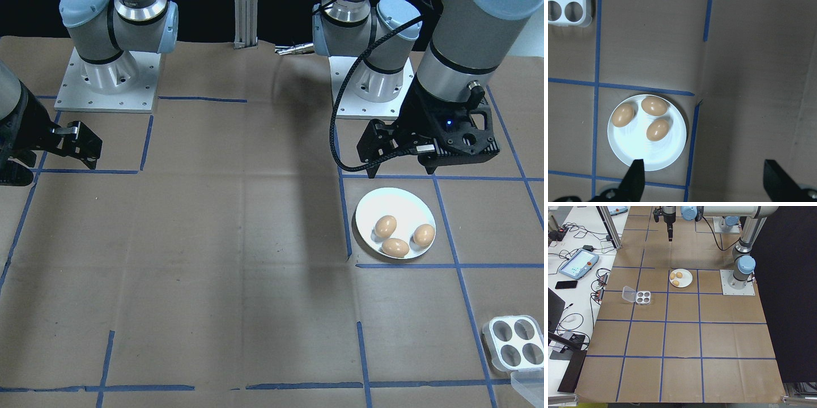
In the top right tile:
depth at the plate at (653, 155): 46.9 cm.
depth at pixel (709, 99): 44.6 cm.
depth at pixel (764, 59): 42.6 cm.
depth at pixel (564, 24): 40.4 cm.
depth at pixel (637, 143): 46.6 cm.
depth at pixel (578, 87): 45.5 cm.
